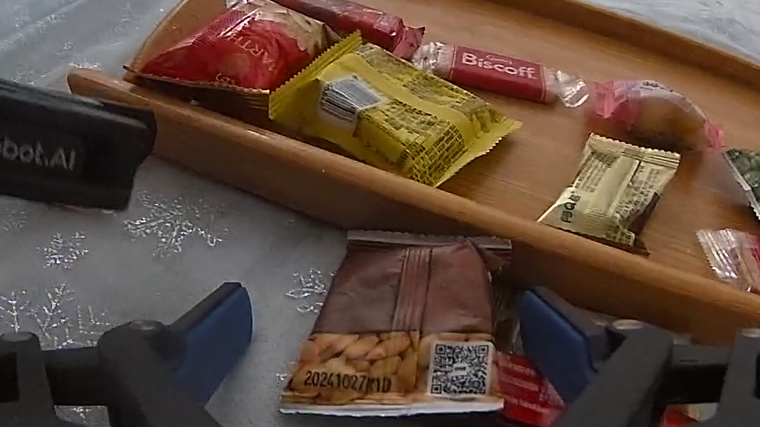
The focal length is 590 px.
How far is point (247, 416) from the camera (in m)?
0.134
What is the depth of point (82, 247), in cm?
17.4
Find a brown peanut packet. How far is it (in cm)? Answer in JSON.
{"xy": [401, 338], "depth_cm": 14.2}
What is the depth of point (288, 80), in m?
0.223
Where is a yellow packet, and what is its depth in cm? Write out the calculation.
Location: (357, 97)
Edge pixels: (303, 70), (473, 159)
Size in the image = sqrt((473 - 303)^2 + (159 - 70)^2) = 192 px
True size: about 7.5 cm
Depth = focal length * true size / size in the image = 590 * 7.5 / 192 = 23.0 cm
